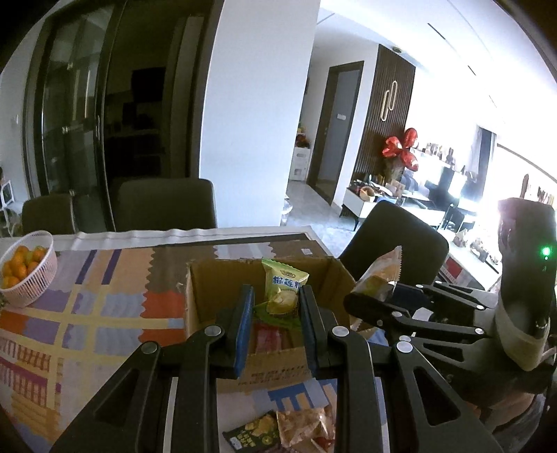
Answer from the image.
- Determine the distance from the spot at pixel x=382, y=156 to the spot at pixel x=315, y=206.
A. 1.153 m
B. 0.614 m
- A.
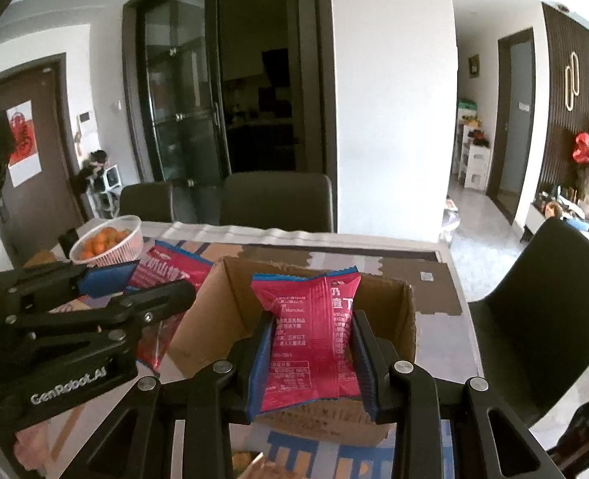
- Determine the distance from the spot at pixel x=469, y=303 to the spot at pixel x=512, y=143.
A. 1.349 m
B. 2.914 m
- B.
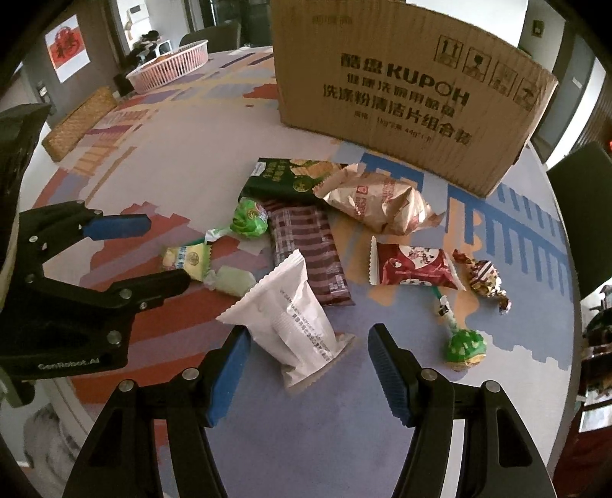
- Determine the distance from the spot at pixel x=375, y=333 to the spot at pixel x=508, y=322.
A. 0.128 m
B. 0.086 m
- A.
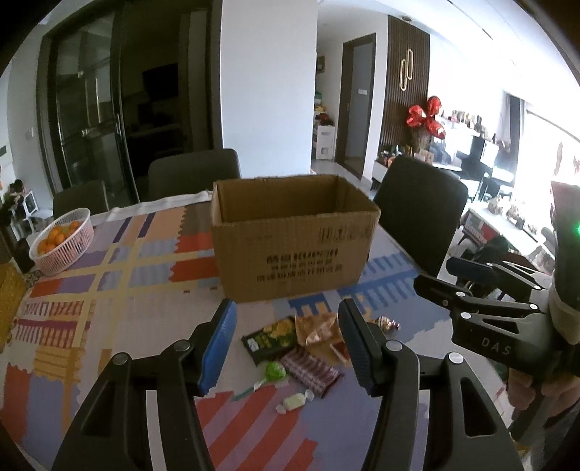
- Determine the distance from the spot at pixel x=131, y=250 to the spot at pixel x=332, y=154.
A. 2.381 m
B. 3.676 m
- B.
